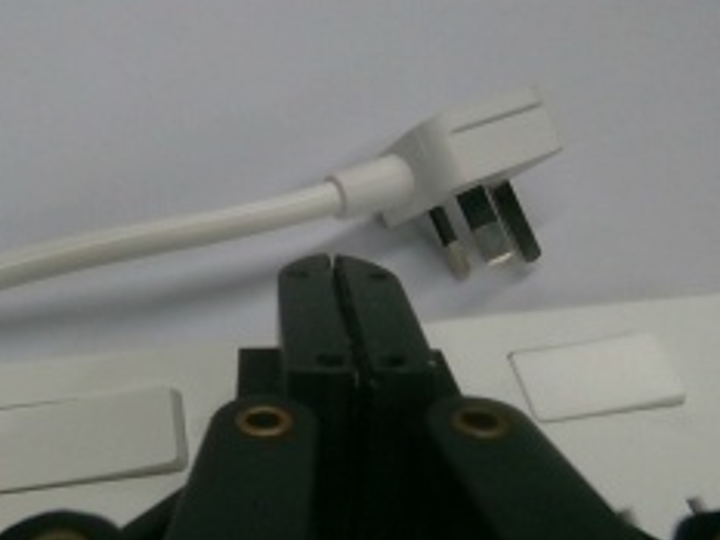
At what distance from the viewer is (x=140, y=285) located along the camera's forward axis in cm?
14.6

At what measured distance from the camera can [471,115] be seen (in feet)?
0.483

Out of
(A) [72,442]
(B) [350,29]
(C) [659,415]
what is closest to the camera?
(A) [72,442]

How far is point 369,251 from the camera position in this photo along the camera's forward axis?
16.7cm

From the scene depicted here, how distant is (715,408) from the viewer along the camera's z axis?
0.420 ft

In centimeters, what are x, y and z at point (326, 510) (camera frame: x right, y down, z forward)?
(-0.4, 2.8, 7.8)

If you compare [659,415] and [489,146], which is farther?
[489,146]

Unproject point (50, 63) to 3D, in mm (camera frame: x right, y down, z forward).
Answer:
(-90, -61, 185)

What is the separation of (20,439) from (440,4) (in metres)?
0.204

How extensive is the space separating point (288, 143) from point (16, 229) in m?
0.075

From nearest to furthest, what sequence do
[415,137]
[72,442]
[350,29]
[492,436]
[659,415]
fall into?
[492,436] → [72,442] → [659,415] → [415,137] → [350,29]

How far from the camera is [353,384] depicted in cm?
8.0

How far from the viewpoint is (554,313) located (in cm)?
13.4

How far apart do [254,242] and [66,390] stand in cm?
6.7

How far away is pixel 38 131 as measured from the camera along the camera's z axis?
0.169 meters

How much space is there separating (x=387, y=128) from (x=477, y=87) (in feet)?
0.125

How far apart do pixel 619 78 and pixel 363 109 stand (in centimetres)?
9.1

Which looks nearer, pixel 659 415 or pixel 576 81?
pixel 659 415

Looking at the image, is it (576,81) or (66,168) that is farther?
(576,81)

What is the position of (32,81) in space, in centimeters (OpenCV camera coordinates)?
(-9.3, -5.4, 17.9)

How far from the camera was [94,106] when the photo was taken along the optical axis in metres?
0.178

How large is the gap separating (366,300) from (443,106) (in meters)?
0.126

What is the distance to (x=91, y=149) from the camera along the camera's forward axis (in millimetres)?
168
